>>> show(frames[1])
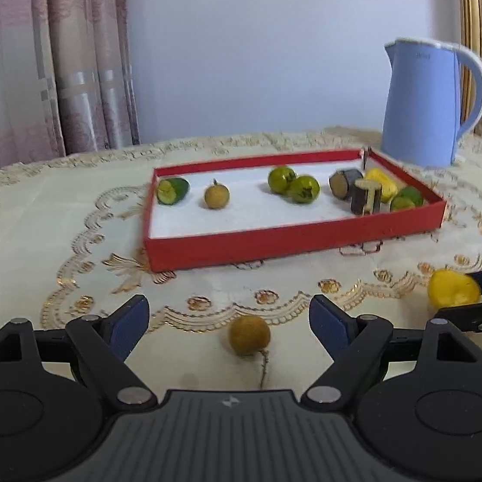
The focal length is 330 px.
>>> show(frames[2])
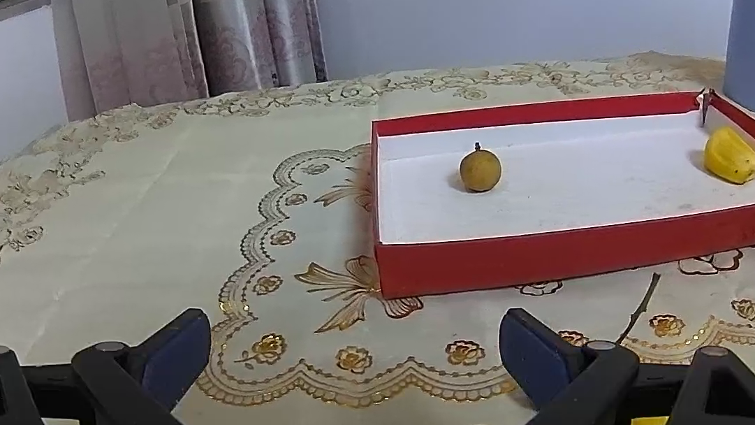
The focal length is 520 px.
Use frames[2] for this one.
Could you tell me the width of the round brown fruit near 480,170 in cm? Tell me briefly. 3.0 centimetres or so.
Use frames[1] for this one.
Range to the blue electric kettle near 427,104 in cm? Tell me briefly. 46.4 centimetres from the camera.
